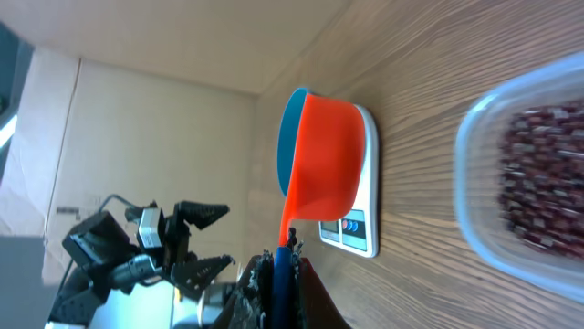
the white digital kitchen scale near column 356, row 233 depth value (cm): 41
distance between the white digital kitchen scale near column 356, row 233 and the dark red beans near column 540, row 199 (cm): 25
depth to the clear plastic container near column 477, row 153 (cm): 20
